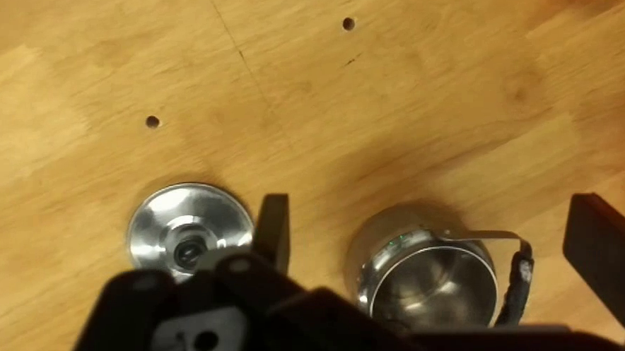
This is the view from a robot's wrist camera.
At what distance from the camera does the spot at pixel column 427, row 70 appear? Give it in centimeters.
39.2 cm
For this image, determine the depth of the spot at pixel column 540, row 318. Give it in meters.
0.486 m
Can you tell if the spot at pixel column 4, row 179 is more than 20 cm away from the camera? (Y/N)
Y
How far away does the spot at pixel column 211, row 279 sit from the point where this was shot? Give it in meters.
0.114 m
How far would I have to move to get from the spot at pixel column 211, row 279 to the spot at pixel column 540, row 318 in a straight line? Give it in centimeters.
45.5 cm
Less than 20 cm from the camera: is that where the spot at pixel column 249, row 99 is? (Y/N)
N
